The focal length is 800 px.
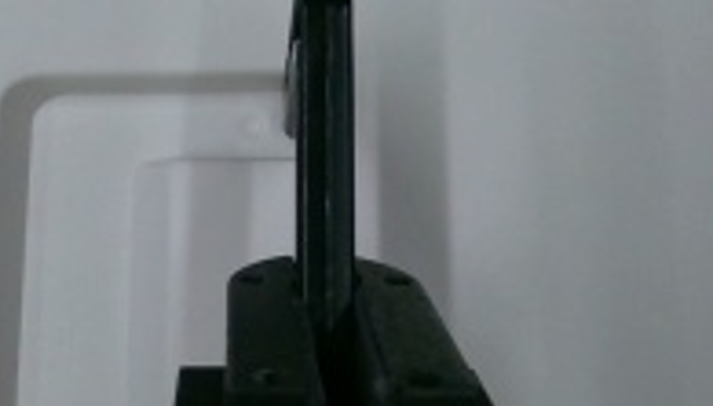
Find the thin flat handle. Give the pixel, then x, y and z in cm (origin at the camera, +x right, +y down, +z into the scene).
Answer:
(323, 133), at (-0.4, -0.8, 9.4)

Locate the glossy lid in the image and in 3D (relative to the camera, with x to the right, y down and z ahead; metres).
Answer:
(601, 192), at (0.037, -0.001, 0.129)

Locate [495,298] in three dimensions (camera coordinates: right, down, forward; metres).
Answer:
(0.021, 0.015, 0.124)

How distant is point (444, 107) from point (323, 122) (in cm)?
4.3

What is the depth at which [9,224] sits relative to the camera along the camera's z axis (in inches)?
4.92

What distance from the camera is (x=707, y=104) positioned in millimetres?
133

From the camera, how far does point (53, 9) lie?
0.133m

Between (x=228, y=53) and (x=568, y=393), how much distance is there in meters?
0.075

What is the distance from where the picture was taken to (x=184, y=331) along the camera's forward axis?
0.398 feet

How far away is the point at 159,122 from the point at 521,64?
60mm

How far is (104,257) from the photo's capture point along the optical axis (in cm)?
12.6

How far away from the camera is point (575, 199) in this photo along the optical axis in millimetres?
128

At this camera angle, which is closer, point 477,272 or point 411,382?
point 411,382

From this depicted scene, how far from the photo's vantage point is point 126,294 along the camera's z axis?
0.124m

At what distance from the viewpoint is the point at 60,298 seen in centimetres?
12.3

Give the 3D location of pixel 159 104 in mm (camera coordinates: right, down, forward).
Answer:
(-34, -17, 133)

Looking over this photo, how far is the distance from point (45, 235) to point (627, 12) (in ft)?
0.332

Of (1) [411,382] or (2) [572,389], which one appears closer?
(1) [411,382]
